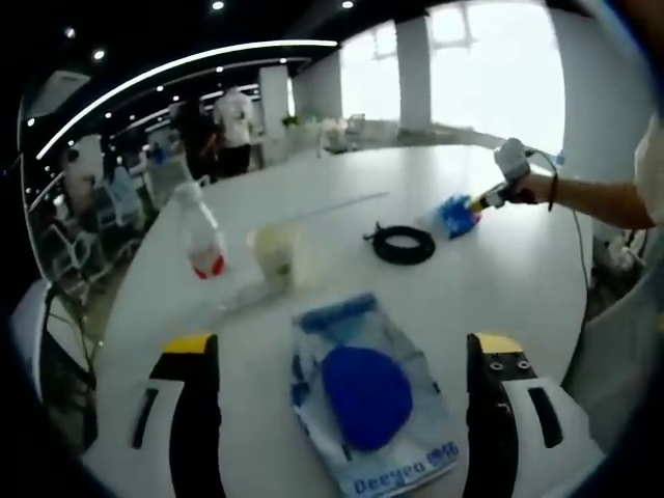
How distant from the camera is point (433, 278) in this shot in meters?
0.299

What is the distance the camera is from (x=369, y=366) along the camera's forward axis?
0.184m

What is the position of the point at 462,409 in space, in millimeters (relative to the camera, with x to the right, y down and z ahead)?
(115, 157, 139)

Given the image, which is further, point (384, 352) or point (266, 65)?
point (266, 65)

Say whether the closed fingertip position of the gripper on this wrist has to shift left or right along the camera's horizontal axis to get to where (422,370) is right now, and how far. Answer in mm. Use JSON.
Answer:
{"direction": "right", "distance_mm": 80}

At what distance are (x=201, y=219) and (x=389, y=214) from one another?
0.377 m

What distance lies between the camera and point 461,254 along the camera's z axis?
33.9 centimetres

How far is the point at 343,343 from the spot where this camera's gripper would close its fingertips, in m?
0.100

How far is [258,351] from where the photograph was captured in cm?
21.6

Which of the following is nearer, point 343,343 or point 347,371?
point 347,371

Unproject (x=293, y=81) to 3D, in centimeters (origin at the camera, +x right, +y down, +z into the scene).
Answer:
(-134.6, -456.5, 488.1)

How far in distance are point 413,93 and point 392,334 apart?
3.086 meters

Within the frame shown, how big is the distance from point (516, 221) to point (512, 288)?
27.9cm

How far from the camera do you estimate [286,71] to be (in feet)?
13.133

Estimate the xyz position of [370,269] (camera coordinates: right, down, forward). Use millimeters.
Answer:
(45, 39, 328)

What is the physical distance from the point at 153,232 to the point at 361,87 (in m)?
3.854

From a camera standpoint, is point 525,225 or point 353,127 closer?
point 525,225

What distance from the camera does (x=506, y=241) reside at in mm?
360

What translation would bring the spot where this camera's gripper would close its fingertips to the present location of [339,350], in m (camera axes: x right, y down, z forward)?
(0.002, 0.056, 0.077)

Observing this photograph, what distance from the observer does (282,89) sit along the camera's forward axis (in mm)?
4198

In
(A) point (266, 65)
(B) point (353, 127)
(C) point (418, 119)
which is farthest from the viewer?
(A) point (266, 65)

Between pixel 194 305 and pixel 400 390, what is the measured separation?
0.987 feet

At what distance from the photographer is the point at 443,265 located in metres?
0.321

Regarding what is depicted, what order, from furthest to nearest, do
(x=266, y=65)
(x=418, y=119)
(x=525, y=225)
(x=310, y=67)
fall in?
(x=310, y=67)
(x=266, y=65)
(x=418, y=119)
(x=525, y=225)

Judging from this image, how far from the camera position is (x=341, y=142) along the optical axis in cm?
279.6

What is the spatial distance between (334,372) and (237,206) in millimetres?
549

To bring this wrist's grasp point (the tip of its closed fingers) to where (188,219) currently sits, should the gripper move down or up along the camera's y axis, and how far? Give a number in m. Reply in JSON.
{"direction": "up", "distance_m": 0.076}
